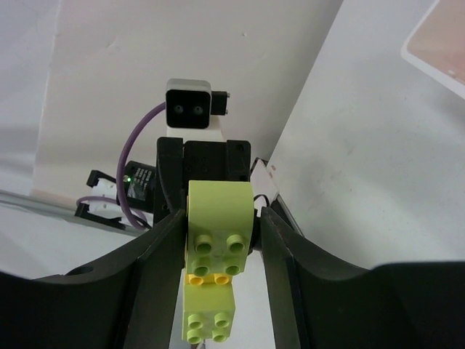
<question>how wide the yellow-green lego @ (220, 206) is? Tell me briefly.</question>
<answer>roughly 1.3 inches</answer>
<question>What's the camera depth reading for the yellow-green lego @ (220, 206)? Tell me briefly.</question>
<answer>5.4 inches from the camera.</answer>
